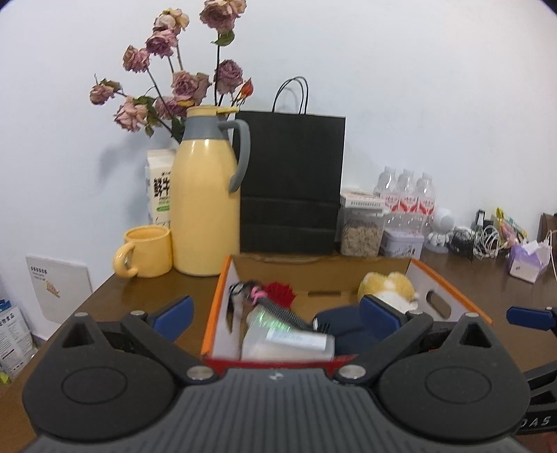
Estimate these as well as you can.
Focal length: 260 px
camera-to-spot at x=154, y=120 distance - 48.4 centimetres.
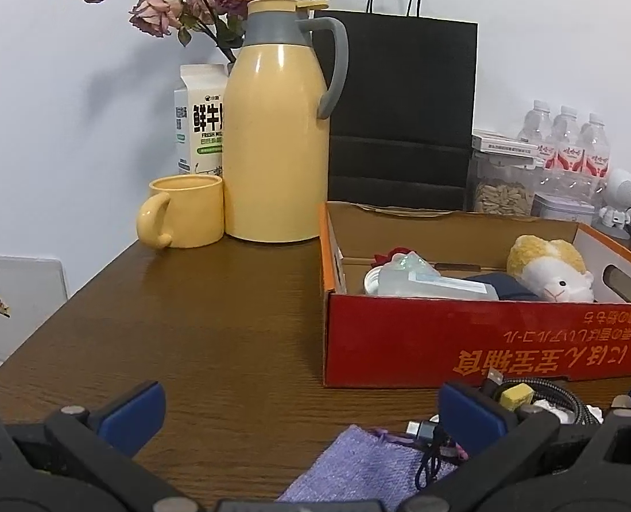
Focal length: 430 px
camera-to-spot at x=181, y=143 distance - 59.9 centimetres.
